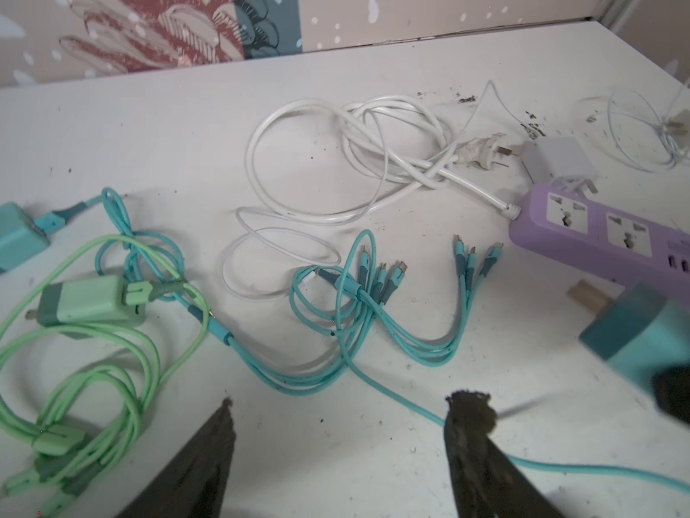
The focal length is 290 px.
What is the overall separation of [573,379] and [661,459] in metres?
0.061

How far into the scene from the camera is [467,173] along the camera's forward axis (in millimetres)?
316

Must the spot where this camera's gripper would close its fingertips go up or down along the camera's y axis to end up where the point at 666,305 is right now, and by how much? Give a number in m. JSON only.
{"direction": "up", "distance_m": 0.031}

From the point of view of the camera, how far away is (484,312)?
24.3 centimetres

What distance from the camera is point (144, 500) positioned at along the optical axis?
0.198 ft

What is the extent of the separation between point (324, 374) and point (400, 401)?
0.056 m

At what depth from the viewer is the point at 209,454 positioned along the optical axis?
0.251ft

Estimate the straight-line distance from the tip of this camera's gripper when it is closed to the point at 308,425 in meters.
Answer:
0.116

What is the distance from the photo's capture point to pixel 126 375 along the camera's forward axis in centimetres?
18.3

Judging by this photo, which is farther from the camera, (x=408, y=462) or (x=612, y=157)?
(x=612, y=157)

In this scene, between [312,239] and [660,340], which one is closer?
[660,340]

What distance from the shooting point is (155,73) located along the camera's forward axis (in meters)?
0.363

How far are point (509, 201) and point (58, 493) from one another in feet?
1.313

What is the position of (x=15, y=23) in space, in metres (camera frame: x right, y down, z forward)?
(-0.386, -0.258, 0.322)

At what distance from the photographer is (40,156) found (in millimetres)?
286

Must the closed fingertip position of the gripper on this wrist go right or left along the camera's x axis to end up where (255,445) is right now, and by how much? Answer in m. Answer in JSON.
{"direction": "left", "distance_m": 0.054}

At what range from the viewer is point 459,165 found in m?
0.321

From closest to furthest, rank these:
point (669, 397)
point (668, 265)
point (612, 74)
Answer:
point (669, 397), point (668, 265), point (612, 74)

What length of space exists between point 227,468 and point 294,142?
0.294 metres

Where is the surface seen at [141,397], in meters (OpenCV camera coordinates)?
(-0.130, 0.082, 0.183)

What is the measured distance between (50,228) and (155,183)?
0.087m

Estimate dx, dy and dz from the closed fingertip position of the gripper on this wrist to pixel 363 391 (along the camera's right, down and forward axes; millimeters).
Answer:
(16, 38, 113)

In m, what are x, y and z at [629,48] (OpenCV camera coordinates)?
(0.453, -0.313, 0.469)

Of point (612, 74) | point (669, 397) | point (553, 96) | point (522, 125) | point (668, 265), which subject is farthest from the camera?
point (612, 74)

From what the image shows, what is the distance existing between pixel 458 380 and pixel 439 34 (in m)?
0.522

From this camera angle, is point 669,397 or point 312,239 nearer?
point 669,397

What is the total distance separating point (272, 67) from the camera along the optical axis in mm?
384
